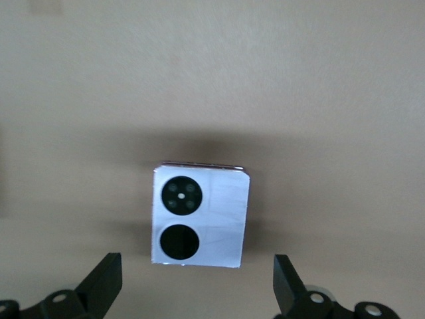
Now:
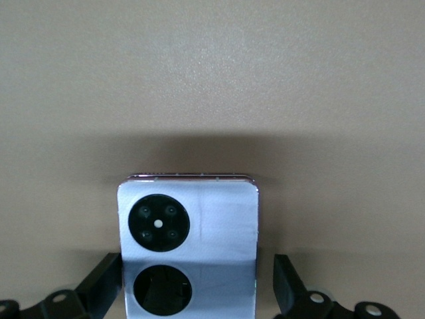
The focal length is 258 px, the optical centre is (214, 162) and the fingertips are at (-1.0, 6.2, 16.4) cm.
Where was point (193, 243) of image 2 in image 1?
[203, 211]
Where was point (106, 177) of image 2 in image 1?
[143, 161]
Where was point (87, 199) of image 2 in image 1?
[128, 176]
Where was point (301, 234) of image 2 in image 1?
[277, 210]
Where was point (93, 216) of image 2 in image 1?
[132, 189]
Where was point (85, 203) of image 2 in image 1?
[126, 179]
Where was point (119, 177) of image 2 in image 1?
[153, 162]
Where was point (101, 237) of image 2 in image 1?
[136, 204]
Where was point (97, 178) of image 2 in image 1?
[137, 162]
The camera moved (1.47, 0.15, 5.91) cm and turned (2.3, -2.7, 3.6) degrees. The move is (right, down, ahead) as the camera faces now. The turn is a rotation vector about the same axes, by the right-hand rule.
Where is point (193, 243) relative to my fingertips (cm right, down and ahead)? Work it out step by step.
Same point in image 1: (203, 211)
Lens distortion: small
Corrected for the turn = (203, 211) rotated by (-2.3, 2.7, -3.6) degrees = (219, 222)
Parallax in x = 219 - 193 = 26 px
Pixels from centre = 219 - 214 = 5 px
Depth = (focal length * move right - pixels from centre * move ahead) / parallax = (258 * 1.47 - 5 * 5.91) / 26 = (379.26 - 29.55) / 26 = 349.71 / 26 = 13.5 cm
Right of the camera = (x - centre x) * depth / focal length = (193 - 214) * 13.5 / 258 = -1.1 cm
Down from the camera = (y - centre y) * depth / focal length = (243 - 162) * 13.5 / 258 = 4.2 cm
From the fingertips = (right, down, depth) - fingertips = (-1.1, 4.2, 13.5) - (-1.0, 6.2, 16.4) = (-0.1, -2.0, -2.9) cm
Between the fingers? no
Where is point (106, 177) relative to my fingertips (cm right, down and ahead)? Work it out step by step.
Same point in image 1: (143, 161)
Lens distortion: small
Corrected for the turn = (143, 161) rotated by (-2.3, 2.7, -3.6) degrees = (156, 175)
Parallax in x = 156 - 106 = 50 px
Pixels from centre = 156 - 214 = -58 px
Depth = (focal length * move right - pixels from centre * move ahead) / parallax = (258 * 1.47 - (-58) * 5.91) / 50 = (379.26 - (-342.78)) / 50 = 722.04 / 50 = 14.4 cm
Right of the camera = (x - centre x) * depth / focal length = (106 - 214) * 14.4 / 258 = -6.0 cm
Down from the camera = (y - centre y) * depth / focal length = (177 - 162) * 14.4 / 258 = 0.8 cm
From the fingertips = (right, down, depth) - fingertips = (-6.0, 0.8, 14.4) - (-1.0, 6.2, 16.4) = (-5.0, -5.4, -2.0) cm
Between the fingers? no
